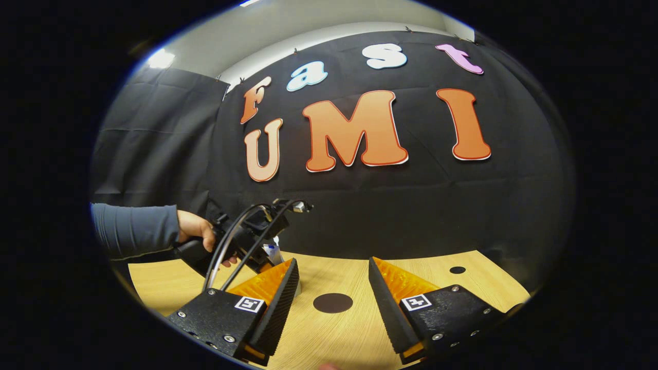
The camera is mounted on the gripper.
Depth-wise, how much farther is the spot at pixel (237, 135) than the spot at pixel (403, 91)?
38.5 cm
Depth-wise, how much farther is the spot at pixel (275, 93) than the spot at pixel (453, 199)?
27.2 cm
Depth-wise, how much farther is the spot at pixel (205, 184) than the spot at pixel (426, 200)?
33.0 cm
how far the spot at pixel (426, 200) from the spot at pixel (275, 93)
86.9 cm
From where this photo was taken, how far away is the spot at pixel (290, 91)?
63.8 cm
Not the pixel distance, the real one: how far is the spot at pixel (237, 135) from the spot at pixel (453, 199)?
108.3 cm
